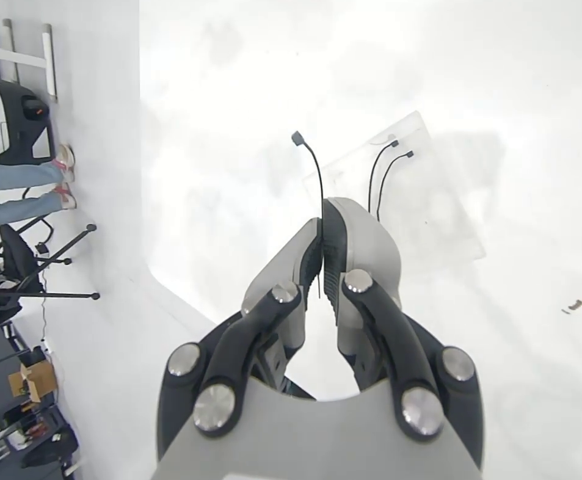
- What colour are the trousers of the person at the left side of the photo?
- Light blue
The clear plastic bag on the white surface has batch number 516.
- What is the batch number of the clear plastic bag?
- 516
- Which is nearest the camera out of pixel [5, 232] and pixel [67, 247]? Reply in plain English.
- Going with pixel [5, 232].
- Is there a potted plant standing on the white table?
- No
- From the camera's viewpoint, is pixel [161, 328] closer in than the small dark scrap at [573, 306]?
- nope
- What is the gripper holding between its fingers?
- A black cable tie
